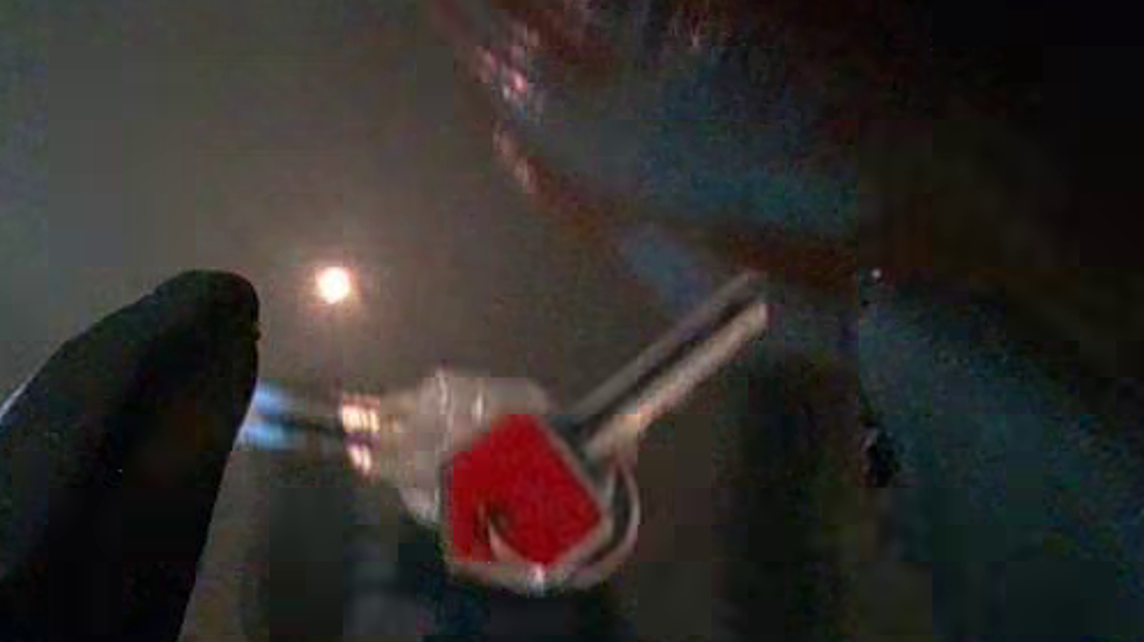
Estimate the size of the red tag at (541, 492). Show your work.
Physical span: about 1.9 cm
Endpoints: (444, 487), (596, 495)
Apparent span = sqrt((596 - 444)^2 + (495 - 487)^2) = 152 px
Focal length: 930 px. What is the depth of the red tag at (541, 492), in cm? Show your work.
Depth = focal length * physical span / apparent span = 930 * 1.9 / 152 = 11.6 cm
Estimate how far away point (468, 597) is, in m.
0.13
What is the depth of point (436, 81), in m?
0.16
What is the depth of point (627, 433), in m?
0.13
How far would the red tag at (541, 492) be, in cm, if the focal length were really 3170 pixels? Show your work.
Depth = focal length * physical span / apparent span = 3170 * 1.9 / 152 = 39.6 cm
